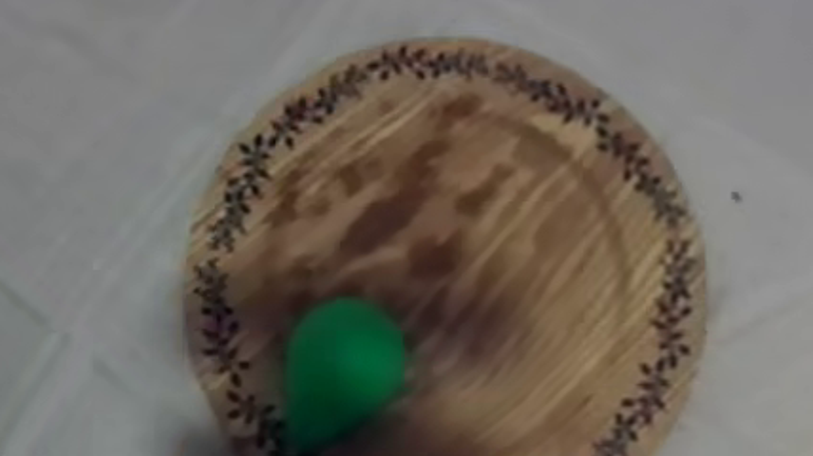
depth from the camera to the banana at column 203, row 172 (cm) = Banana not visible.
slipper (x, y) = Not found.
